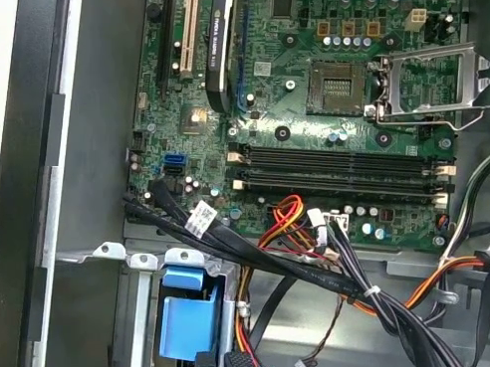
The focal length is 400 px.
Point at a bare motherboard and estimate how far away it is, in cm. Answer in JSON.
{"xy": [317, 103], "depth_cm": 30.3}
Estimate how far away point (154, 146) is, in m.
0.321
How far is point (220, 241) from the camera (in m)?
0.241
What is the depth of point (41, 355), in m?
0.169
